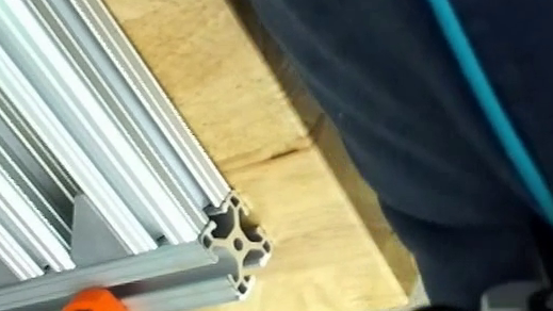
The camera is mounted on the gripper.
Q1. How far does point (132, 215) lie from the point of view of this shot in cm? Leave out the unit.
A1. 36.1

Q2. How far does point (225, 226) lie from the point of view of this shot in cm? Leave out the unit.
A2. 37.1

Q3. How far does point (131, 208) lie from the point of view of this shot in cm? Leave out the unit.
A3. 36.2

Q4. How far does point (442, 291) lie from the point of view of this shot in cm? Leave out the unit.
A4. 16.7

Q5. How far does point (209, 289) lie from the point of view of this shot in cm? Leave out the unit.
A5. 37.2

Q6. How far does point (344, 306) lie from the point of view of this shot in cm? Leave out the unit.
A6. 40.3

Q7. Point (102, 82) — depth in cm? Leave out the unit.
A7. 33.3

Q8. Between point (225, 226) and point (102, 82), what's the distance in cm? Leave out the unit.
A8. 8.5

